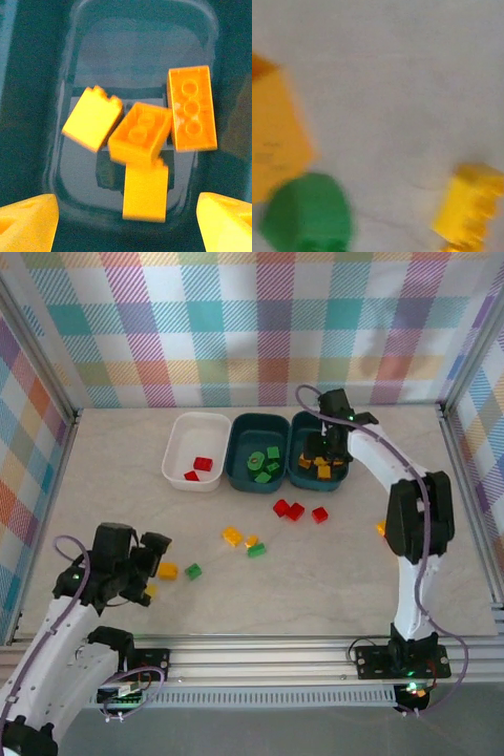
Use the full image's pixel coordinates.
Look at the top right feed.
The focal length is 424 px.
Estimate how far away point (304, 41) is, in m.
0.164
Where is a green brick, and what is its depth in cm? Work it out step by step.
Position in the image: (308, 221)
Endpoints: (261, 219), (352, 219)
Apparent span = 352 − 261 = 91 px
Real span ≈ 4.0 cm
Distance = focal length × real span ÷ apparent span = 424 × 4.0 ÷ 91 = 18.6 cm
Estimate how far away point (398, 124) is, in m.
0.216
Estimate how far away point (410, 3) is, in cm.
18.6
